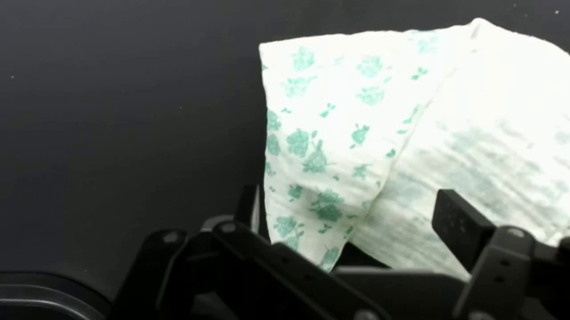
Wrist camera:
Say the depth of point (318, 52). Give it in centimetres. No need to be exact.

18 cm.

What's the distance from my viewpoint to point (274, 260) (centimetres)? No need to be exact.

9 cm.

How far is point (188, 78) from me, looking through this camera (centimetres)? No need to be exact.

20 cm.

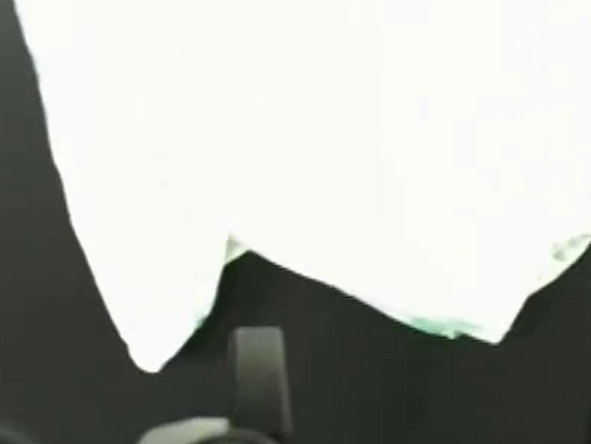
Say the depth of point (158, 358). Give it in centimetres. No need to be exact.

37 cm.

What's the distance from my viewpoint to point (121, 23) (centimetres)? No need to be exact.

34 cm.

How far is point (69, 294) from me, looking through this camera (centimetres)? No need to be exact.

37 cm.

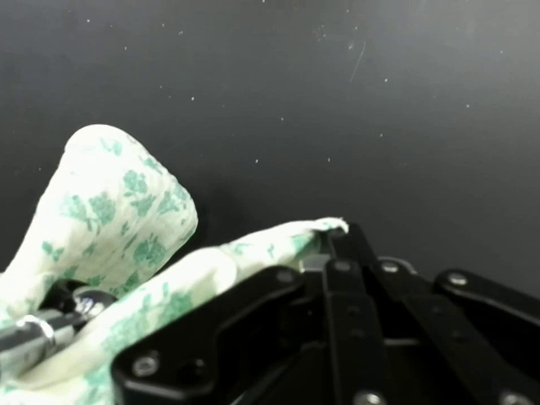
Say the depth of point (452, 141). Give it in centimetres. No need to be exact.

25 cm.

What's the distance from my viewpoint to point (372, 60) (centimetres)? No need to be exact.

24 cm.

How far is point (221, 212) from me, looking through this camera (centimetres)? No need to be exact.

27 cm.

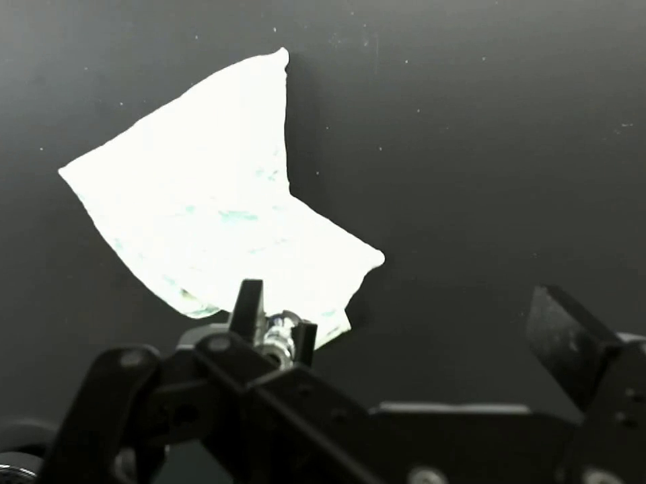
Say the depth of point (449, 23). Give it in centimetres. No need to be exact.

32 cm.

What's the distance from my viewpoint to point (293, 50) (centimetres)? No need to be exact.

32 cm.

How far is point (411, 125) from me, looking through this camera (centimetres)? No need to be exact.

33 cm.

